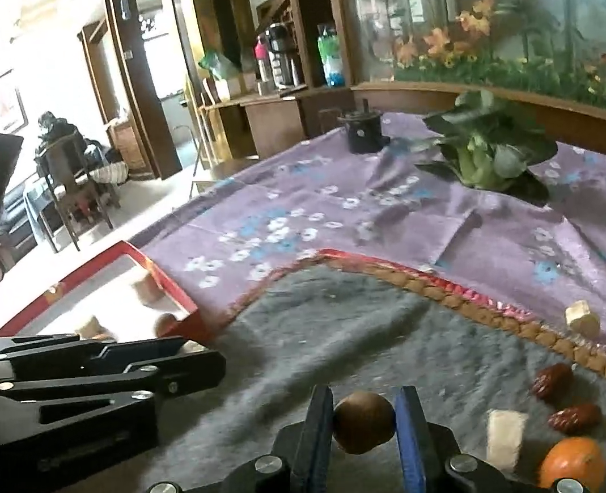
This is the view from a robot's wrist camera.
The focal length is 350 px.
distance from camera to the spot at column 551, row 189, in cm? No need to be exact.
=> 35
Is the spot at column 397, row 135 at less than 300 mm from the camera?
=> no
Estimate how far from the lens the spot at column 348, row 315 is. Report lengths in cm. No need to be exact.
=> 24
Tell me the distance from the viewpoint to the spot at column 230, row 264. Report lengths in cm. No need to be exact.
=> 36
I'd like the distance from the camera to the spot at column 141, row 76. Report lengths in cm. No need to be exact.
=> 316
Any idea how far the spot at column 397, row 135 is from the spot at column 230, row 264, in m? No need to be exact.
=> 0.40
